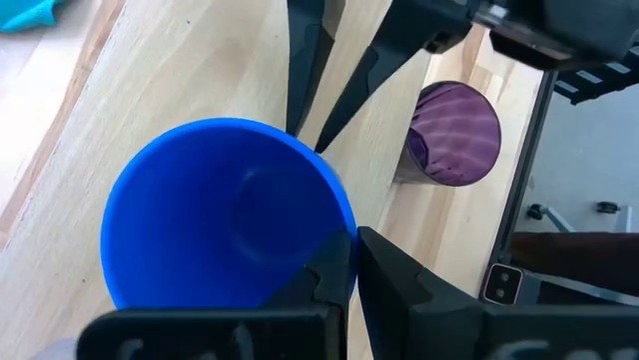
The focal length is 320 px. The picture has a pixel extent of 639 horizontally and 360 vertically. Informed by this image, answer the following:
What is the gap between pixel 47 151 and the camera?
31.1 centimetres

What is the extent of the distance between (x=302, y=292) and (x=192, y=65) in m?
0.182

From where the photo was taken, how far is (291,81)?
149 millimetres

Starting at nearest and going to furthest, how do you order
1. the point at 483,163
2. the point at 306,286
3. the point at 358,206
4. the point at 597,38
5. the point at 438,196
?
the point at 306,286 → the point at 597,38 → the point at 358,206 → the point at 483,163 → the point at 438,196

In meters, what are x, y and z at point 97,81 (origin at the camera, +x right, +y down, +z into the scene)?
(-0.131, -0.059, 0.187)

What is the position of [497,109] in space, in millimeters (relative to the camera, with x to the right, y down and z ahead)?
(226, -95, 415)

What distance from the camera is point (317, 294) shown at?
0.202 ft

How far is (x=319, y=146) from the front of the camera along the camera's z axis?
15.8 centimetres

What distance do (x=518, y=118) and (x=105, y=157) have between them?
454mm

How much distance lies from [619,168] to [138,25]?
1981mm

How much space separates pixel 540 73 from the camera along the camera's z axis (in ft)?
1.415

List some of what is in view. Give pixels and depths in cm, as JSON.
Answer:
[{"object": "purple cup", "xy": [454, 135], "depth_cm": 33.0}, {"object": "blue mug", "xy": [225, 216], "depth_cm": 15.7}, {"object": "shelf", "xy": [190, 90], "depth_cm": 19.7}]

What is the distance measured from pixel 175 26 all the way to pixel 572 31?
0.666 ft

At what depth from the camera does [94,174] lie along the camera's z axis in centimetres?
18.2

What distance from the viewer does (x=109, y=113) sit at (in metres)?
0.186

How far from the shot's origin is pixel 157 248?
11.9 centimetres

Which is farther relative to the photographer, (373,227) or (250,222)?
(373,227)

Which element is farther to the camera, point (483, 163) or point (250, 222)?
point (483, 163)
